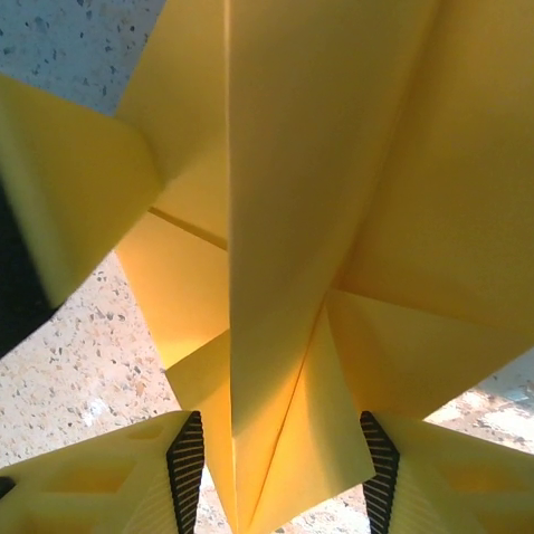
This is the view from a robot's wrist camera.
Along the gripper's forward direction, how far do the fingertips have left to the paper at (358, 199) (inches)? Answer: 1.1 inches
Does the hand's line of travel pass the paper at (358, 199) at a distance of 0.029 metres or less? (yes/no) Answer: No
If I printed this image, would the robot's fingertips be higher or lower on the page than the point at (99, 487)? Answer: Higher
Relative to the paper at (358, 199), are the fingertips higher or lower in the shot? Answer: Lower
